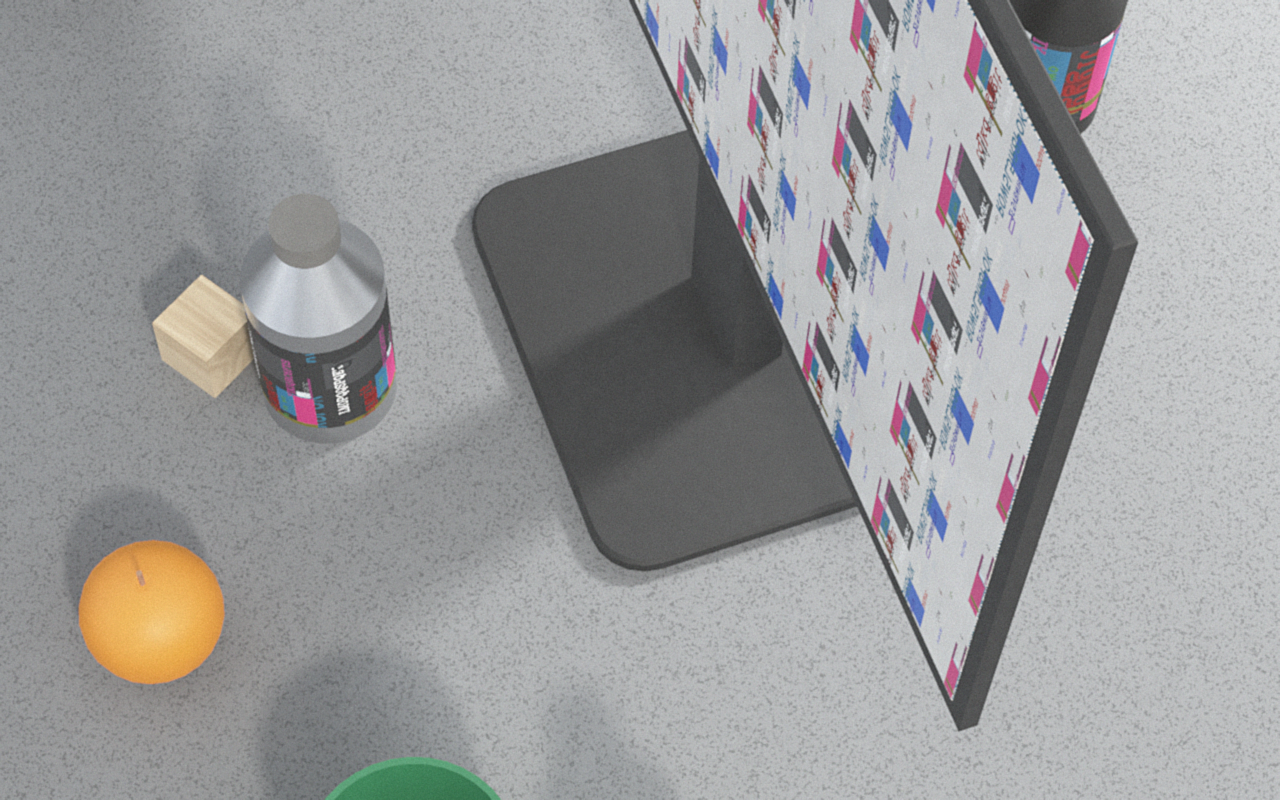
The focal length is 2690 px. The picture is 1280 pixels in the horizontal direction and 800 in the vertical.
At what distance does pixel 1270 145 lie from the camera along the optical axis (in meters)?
1.34

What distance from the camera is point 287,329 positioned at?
116.5 centimetres

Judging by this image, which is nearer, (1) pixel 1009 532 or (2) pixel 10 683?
(1) pixel 1009 532

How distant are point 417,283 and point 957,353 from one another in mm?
458

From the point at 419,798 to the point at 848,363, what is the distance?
0.869 ft

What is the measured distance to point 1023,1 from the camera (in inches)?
49.84

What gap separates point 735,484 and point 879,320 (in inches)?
10.93

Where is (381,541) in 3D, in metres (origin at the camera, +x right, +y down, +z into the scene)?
(-0.118, 0.065, 1.225)

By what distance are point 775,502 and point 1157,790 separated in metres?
0.21

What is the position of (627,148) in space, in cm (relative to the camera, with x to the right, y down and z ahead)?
(-0.6, -12.4, 132.3)

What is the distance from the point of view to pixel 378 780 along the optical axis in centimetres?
109.1

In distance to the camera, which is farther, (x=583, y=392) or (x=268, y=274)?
(x=583, y=392)

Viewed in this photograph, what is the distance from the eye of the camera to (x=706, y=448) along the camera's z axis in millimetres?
1241

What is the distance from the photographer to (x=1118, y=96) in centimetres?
135.7

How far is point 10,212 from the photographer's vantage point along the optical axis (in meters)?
1.31

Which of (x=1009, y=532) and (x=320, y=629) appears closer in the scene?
(x=1009, y=532)

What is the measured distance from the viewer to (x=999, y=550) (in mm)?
911
